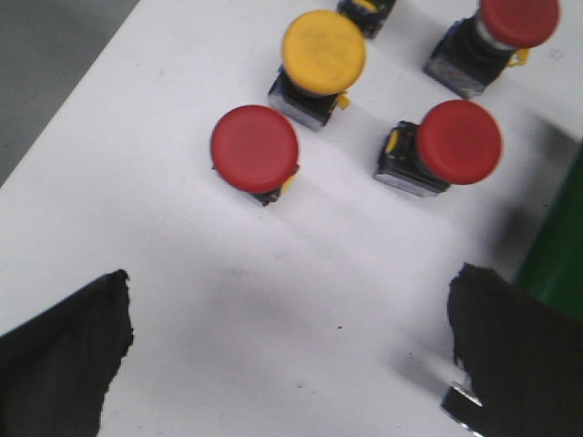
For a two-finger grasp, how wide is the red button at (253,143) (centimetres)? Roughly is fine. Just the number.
4
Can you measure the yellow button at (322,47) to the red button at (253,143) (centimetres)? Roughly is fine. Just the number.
5
